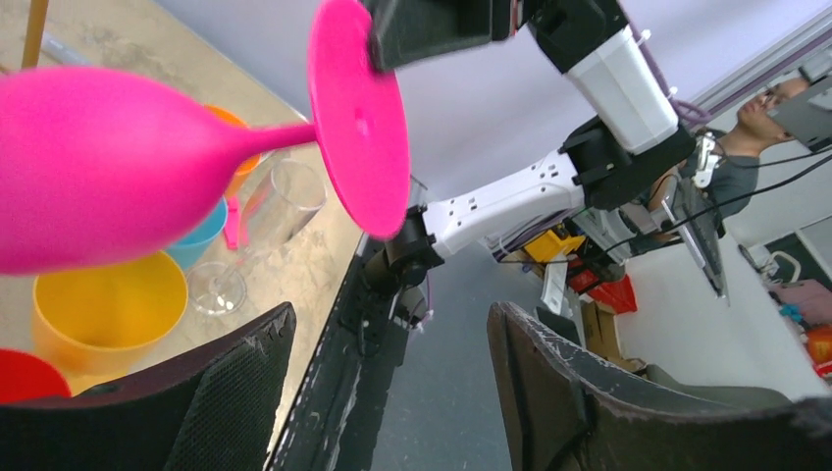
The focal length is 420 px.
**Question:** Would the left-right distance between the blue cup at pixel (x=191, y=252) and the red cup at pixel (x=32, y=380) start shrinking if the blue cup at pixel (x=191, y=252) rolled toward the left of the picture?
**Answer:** Yes.

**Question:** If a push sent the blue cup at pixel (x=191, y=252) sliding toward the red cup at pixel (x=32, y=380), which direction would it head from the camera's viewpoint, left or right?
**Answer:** Left.

